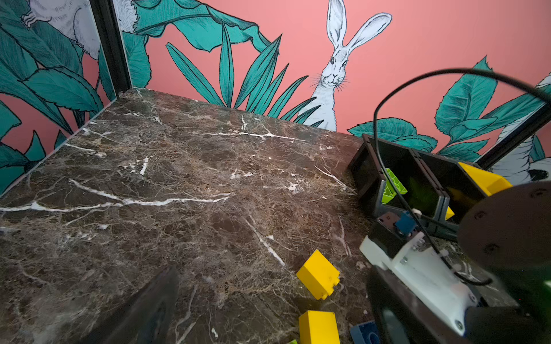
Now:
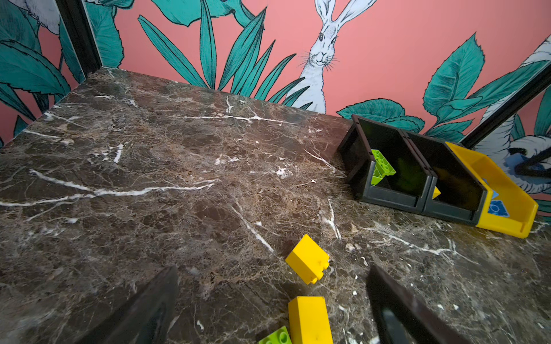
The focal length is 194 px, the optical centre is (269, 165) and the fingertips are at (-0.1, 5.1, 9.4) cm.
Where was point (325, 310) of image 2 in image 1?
[335, 326]
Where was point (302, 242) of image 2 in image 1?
[313, 258]
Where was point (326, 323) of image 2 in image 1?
[336, 339]
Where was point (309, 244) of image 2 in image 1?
[319, 259]
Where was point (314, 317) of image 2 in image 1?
[324, 333]
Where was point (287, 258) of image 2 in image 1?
[298, 272]
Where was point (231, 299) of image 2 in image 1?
[243, 310]
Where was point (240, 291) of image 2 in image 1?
[252, 302]
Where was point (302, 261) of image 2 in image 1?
[312, 275]
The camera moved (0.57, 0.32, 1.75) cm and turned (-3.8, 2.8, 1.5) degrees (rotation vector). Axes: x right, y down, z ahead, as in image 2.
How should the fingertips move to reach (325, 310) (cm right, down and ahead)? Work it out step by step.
Match in image 1: (335, 326)
Lens distortion: small
Corrected for the turn = (335, 326) rotated by (3.8, -2.8, -1.5) degrees = (325, 302)
Shift in y = 302 − 310 = -8 px, too small to triangulate
Depth by eye ≈ 20.2 cm
Right of the camera ≈ 5.8 cm
Down from the camera ≈ 14.1 cm
From the fingertips = (right, down, depth) − fingertips = (5.8, 14.1, 20.2) − (-0.1, 5.1, 9.4) = (5.9, 9.0, 10.8) cm
Between the fingers? no
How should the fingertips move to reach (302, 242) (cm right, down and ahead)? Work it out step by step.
Match in image 1: (313, 258)
Lens distortion: small
Corrected for the turn = (313, 258) rotated by (3.8, -2.8, -1.5) degrees = (304, 241)
Shift in x = 304 − 302 = 2 px, too small to triangulate
Depth by eye ≈ 24.6 cm
Right of the camera ≈ 4.2 cm
Down from the camera ≈ 9.2 cm
From the fingertips = (right, down, depth) − fingertips = (4.2, 9.2, 24.6) − (-0.1, 5.1, 9.4) = (4.3, 4.1, 15.2) cm
Between the fingers? no
